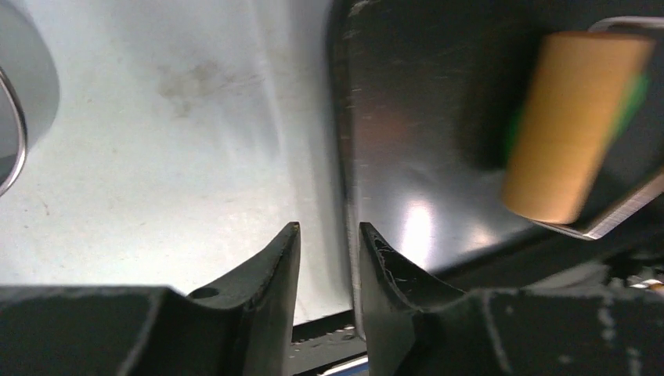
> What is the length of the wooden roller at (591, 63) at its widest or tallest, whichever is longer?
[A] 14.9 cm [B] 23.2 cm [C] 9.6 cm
C
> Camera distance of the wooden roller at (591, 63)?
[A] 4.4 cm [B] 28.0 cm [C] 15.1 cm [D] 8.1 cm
C
